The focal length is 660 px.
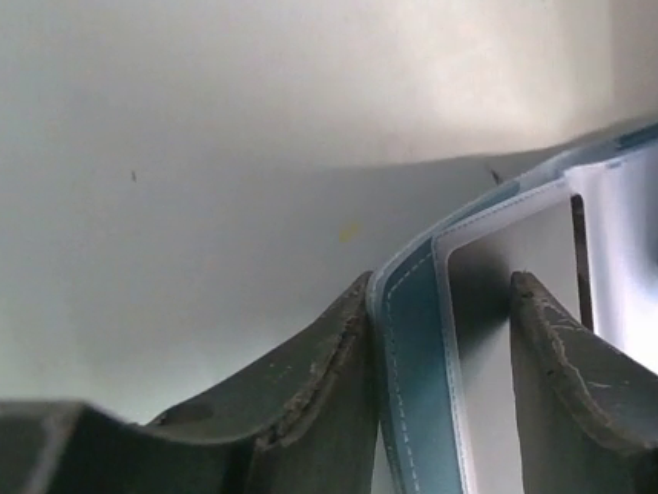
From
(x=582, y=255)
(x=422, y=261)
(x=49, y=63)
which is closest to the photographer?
(x=49, y=63)

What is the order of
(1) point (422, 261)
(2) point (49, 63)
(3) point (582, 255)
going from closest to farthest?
(2) point (49, 63) < (1) point (422, 261) < (3) point (582, 255)

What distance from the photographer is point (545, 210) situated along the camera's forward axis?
0.162 metres

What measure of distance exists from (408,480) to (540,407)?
0.203ft

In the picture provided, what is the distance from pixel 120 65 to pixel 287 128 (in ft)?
0.108

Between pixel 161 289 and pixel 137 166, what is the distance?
2.4 centimetres

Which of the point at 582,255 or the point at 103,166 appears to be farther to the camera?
the point at 582,255

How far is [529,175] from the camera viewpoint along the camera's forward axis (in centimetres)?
16.5

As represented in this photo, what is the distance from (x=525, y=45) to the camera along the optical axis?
0.158 metres

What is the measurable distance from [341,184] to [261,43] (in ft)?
0.111

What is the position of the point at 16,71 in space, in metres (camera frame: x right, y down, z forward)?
(-0.052, -0.030, 0.120)

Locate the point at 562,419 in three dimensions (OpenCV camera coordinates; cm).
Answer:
(2.7, 2.0, 7.5)

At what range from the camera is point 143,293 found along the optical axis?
0.443 feet

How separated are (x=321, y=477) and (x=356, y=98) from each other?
8.9cm

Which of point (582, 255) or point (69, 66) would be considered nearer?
point (69, 66)

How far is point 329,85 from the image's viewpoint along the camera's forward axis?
141mm

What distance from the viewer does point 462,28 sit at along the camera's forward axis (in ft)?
0.494

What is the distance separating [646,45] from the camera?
0.174 meters

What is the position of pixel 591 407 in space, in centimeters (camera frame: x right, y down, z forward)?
(2.9, 1.8, 7.1)

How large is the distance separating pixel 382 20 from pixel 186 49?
0.139 feet

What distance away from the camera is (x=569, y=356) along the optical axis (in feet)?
0.294

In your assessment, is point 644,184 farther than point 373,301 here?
Yes

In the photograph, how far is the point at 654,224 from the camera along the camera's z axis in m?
0.181
